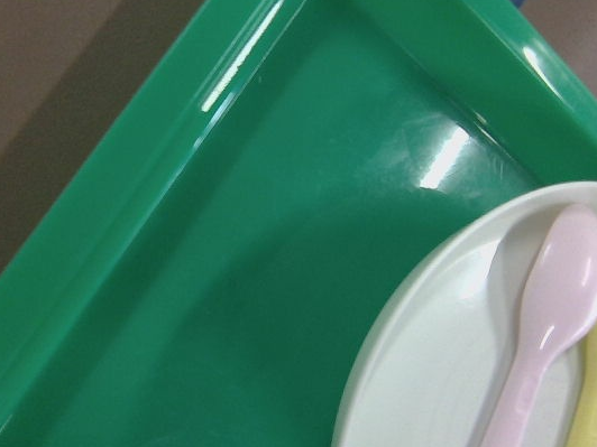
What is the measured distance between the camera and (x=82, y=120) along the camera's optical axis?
160mm

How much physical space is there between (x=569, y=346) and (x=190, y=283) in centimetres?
12.5

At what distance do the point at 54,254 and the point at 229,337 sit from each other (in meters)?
0.07

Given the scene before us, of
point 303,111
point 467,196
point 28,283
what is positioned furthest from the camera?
point 467,196

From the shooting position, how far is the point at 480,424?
0.546ft

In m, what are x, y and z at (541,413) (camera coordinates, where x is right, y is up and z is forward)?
(0.080, -0.063, 0.173)

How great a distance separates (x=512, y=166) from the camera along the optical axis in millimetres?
219

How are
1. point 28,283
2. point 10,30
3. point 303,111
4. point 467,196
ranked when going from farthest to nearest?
point 467,196
point 303,111
point 10,30
point 28,283

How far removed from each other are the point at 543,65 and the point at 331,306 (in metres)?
0.11

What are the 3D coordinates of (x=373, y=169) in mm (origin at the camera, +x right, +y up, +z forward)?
(28, 20, 197)

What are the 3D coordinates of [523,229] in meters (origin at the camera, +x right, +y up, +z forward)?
(0.072, -0.002, 0.167)

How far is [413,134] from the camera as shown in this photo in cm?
20.2

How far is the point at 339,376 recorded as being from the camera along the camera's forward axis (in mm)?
197

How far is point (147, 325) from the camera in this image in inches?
6.69

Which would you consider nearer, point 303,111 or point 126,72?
point 126,72

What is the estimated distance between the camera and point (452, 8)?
0.564 feet

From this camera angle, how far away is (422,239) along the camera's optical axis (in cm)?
20.7

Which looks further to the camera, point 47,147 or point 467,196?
point 467,196

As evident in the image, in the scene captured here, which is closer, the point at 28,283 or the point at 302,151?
the point at 28,283

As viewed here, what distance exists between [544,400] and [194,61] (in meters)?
0.15

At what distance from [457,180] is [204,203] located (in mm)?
102

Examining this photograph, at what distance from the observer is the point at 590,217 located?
167 millimetres
